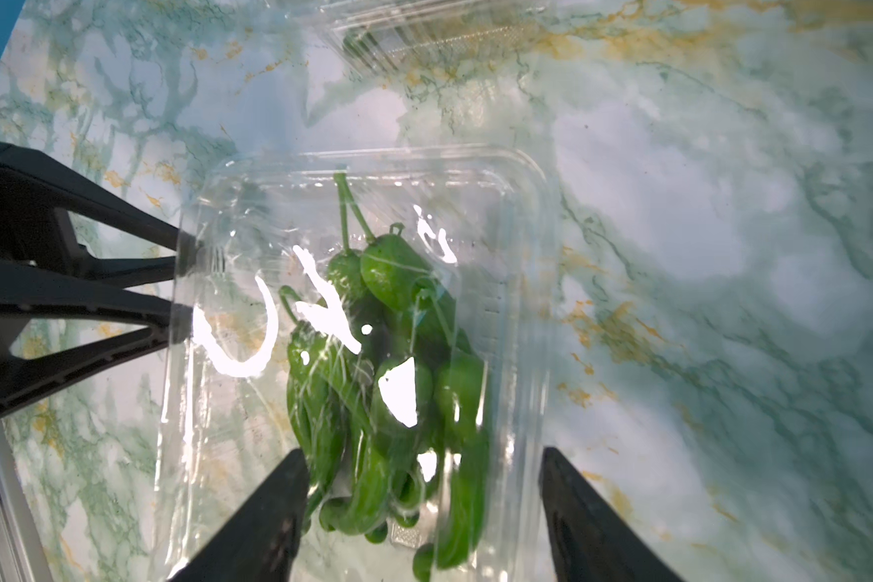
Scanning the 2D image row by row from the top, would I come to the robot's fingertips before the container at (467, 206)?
No.

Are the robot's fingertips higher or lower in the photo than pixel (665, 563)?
Higher.

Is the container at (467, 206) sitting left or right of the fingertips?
Right.

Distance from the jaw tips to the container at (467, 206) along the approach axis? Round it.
About 9 centimetres.

